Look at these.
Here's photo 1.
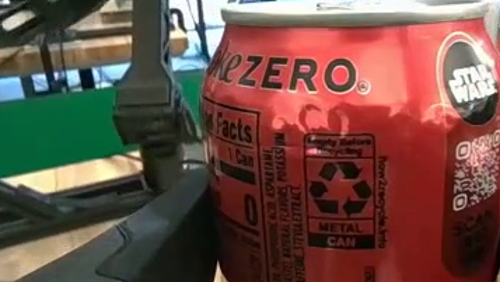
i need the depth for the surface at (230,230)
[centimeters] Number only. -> 8.7
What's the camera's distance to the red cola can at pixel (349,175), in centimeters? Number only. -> 7.0
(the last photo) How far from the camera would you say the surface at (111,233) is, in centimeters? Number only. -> 7.8
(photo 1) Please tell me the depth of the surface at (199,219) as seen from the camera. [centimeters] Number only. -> 8.8
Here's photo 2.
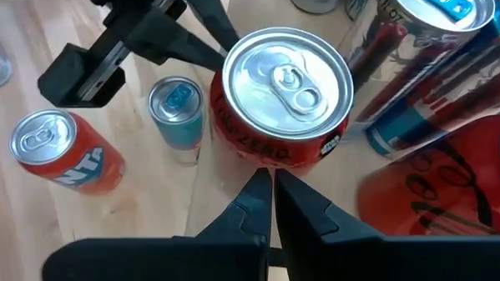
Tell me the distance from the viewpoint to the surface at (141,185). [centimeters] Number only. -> 35.2
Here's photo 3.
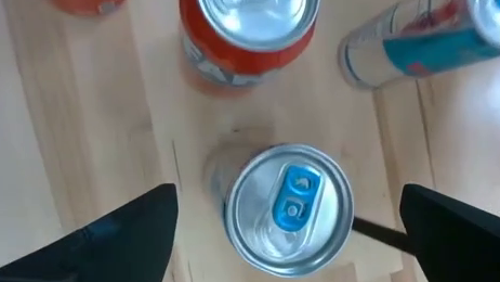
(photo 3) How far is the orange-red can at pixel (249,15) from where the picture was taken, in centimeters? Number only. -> 14.5
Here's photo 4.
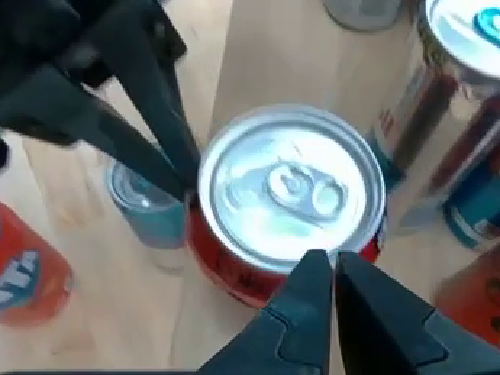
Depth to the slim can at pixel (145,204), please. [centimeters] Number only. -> 28.6
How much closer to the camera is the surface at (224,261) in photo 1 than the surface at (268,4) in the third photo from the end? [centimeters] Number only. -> 20.1
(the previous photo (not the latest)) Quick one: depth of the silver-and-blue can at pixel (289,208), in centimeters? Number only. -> 13.6
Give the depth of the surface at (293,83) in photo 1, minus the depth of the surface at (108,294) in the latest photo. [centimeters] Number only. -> -32.2
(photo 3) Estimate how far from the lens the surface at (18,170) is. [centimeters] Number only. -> 23.7
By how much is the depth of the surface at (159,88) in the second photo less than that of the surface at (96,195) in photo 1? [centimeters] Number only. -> 39.2
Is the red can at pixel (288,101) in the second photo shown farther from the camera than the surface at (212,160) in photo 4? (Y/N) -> N
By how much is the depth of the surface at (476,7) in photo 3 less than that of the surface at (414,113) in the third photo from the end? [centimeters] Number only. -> 2.6
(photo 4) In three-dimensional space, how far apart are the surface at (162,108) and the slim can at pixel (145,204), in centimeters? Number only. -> 10.6
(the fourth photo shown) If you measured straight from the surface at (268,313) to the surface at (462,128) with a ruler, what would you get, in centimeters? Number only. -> 12.9
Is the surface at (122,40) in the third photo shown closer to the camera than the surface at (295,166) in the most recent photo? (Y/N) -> N
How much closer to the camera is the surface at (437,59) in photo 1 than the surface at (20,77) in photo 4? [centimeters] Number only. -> 11.6
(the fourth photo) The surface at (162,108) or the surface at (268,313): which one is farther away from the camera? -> surface at (162,108)
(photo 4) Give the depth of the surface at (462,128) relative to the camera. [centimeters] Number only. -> 16.9
